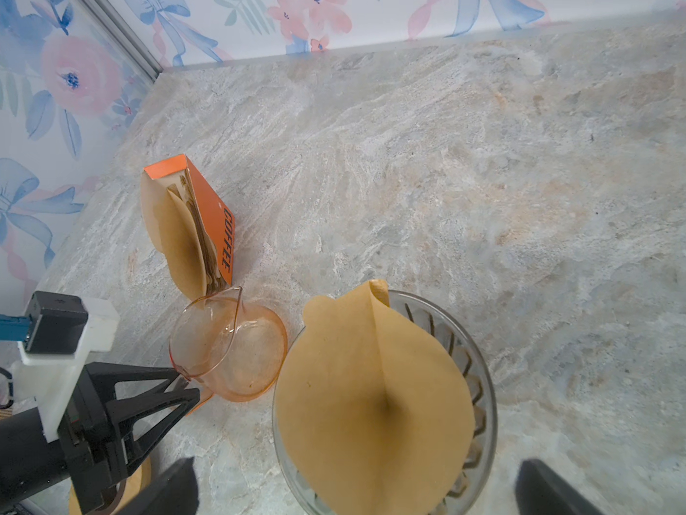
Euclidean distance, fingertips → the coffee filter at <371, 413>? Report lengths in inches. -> approx. 4.8 in
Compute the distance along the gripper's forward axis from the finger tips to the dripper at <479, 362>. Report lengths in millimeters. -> approx. 59 mm
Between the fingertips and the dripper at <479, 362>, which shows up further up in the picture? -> the dripper at <479, 362>
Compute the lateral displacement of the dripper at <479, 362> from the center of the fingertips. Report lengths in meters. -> 0.058 m right
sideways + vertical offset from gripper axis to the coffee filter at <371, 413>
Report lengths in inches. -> 0.4 in right, 3.0 in down
